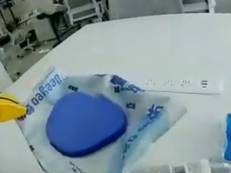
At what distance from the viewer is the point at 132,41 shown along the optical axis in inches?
27.26

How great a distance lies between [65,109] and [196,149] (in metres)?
0.212

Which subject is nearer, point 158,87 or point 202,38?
point 158,87

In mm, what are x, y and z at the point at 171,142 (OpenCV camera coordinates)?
(96, 95, 292)

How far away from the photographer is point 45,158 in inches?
7.64

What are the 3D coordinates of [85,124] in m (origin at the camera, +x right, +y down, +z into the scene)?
(-0.033, 0.041, 0.199)

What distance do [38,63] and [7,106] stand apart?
63.1cm

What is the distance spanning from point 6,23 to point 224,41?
5.917 m

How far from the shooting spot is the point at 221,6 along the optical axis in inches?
95.62

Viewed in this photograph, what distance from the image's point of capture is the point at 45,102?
0.247 metres

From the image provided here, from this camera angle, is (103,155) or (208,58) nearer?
(103,155)

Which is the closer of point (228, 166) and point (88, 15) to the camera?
point (228, 166)

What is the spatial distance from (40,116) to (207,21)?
0.766m

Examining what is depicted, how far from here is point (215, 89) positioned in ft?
1.194

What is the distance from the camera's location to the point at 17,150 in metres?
0.375

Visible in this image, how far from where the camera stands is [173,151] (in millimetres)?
277

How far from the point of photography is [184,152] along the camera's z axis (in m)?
0.269
